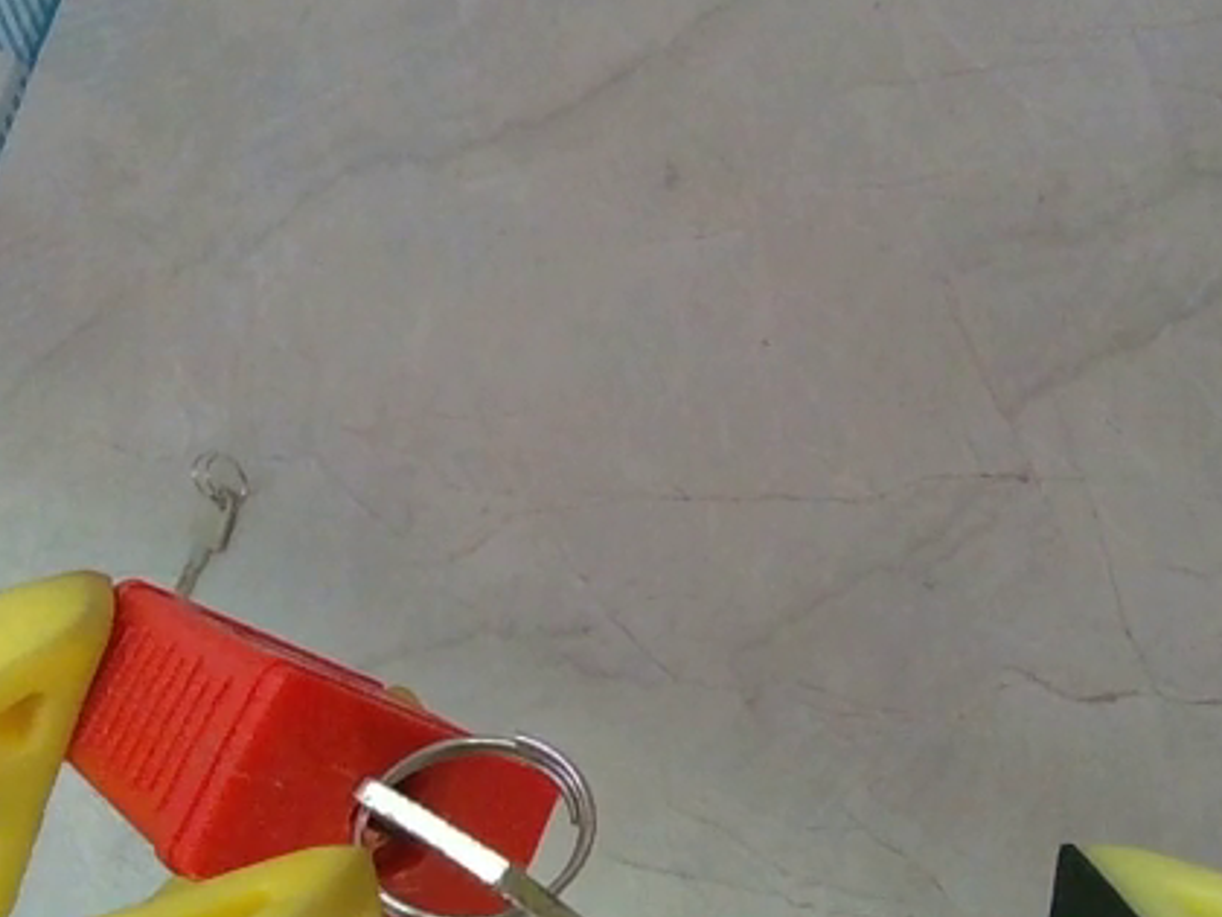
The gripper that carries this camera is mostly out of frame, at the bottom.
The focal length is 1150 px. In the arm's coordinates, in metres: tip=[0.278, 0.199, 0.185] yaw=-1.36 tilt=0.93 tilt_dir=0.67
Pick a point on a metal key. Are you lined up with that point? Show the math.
Metal key: pixel (219, 478)
Where the gripper would land if lowered straight down: (1152, 889)
Gap right in the image ≈ -0.328 m
Gap up in the image ≈ 0.152 m
Image right, in the arm's axes = (cos(yaw), sin(yaw)) = (cos(-1.36), sin(-1.36)) = (0.209, -0.978)
Image up, in the arm's axes = (-sin(yaw), cos(yaw)) = (0.978, 0.209)
Move = gap right × image right + gap up × image up = -0.328 × (0.209, -0.978) + 0.152 × (0.978, 0.209) = (0.080, 0.353) m
Target = tip + move = (0.278, 0.199) + (0.080, 0.353) = (0.358, 0.552) m
Distance to move = √(0.080² + 0.353²) = 0.362 m
Lined up (within 0.02 m)? 0.362 ≥ 0.02, so no
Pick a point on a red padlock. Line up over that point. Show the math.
Red padlock: pixel (225, 735)
Where the gripper would land if lowered straight down: (1152, 889)
Gap right in the image ≈ -0.042 m
Gap up in the image ≈ 0.015 m
Image right, in the arm's axes = (cos(yaw), sin(yaw)) = (cos(-1.36), sin(-1.36)) = (0.209, -0.978)
Image up, in the arm's axes = (-sin(yaw), cos(yaw)) = (0.978, 0.209)
Move = gap right × image right + gap up × image up = -0.042 × (0.209, -0.978) + 0.015 × (0.978, 0.209) = (0.006, 0.044) m
Target = tip + move = (0.278, 0.199) + (0.006, 0.044) = (0.284, 0.243) m
Distance to move = √(0.006² + 0.044²) = 0.044 m
Lined up before the move (within 0.02 m)? 0.044 ≥ 0.02, so no
